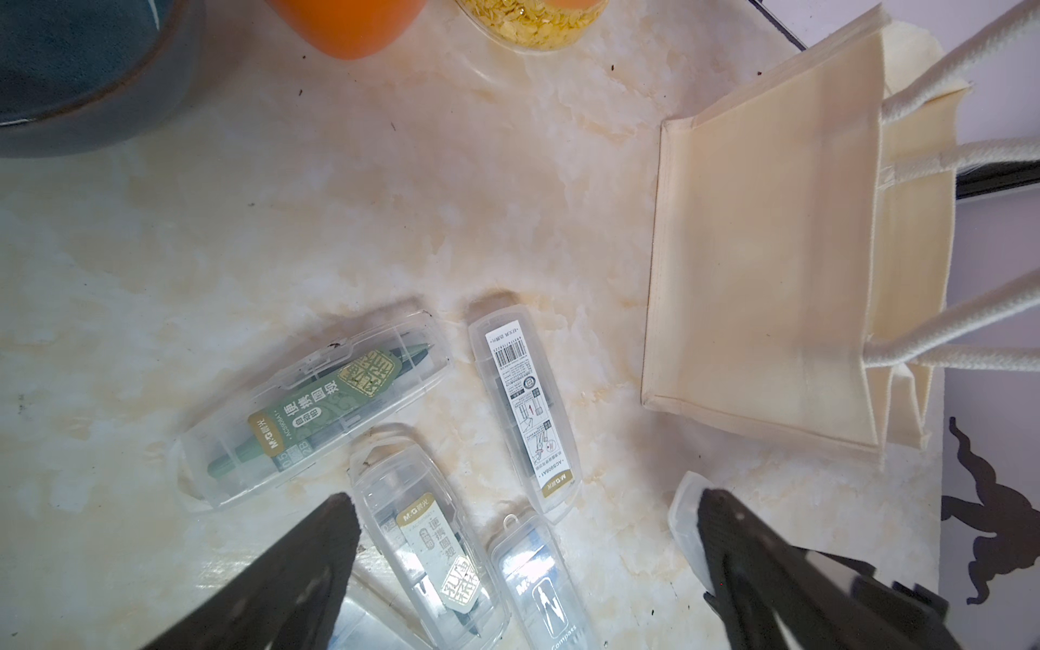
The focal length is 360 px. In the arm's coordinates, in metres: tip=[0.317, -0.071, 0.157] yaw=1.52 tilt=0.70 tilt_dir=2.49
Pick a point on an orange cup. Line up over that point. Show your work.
Orange cup: at (348, 28)
Going straight down, the gripper lands at: (422, 419)
Error right in the picture ≈ -0.049 m
Error up in the picture ≈ 0.195 m
Picture right, in the arm's axes = (cos(yaw), sin(yaw)) = (cos(1.52), sin(1.52)) = (0.051, 0.999)
Picture up, in the arm's axes = (-sin(yaw), cos(yaw)) = (-0.999, 0.051)
Move = error right · picture right + error up · picture up = -0.049 · (0.051, 0.999) + 0.195 · (-0.999, 0.051) = (-0.197, -0.039) m
Goal = tip + move = (0.317, -0.071) + (-0.197, -0.039) = (0.120, -0.110) m
Length of the move = √((-0.197)² + (-0.039)²) = 0.201 m
Lined up before the move (within 0.02 m)? 0.201 ≥ 0.02, so no
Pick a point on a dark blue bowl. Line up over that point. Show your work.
Dark blue bowl: at (99, 62)
Going straight down, the gripper lands at: (422, 419)
Error right in the picture ≈ -0.151 m
Error up in the picture ≈ 0.164 m
Picture right, in the arm's axes = (cos(yaw), sin(yaw)) = (cos(1.52), sin(1.52)) = (0.051, 0.999)
Picture up, in the arm's axes = (-sin(yaw), cos(yaw)) = (-0.999, 0.051)
Move = error right · picture right + error up · picture up = -0.151 · (0.051, 0.999) + 0.164 · (-0.999, 0.051) = (-0.172, -0.142) m
Goal = tip + move = (0.317, -0.071) + (-0.172, -0.142) = (0.145, -0.213) m
Length of the move = √((-0.172)² + (-0.142)²) = 0.223 m
Lined up before the move (within 0.02 m)? 0.223 ≥ 0.02, so no
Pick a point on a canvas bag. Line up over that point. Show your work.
Canvas bag: at (799, 326)
Going straight down, the gripper lands at: (422, 419)
Error right in the picture ≈ 0.208 m
Error up in the picture ≈ 0.054 m
Picture right, in the arm's axes = (cos(yaw), sin(yaw)) = (cos(1.52), sin(1.52)) = (0.051, 0.999)
Picture up, in the arm's axes = (-sin(yaw), cos(yaw)) = (-0.999, 0.051)
Move = error right · picture right + error up · picture up = 0.208 · (0.051, 0.999) + 0.054 · (-0.999, 0.051) = (-0.043, 0.211) m
Goal = tip + move = (0.317, -0.071) + (-0.043, 0.211) = (0.274, 0.140) m
Length of the move = √((-0.043)² + 0.211²) = 0.215 m
Lined up before the move (within 0.02 m)? 0.215 ≥ 0.02, so no
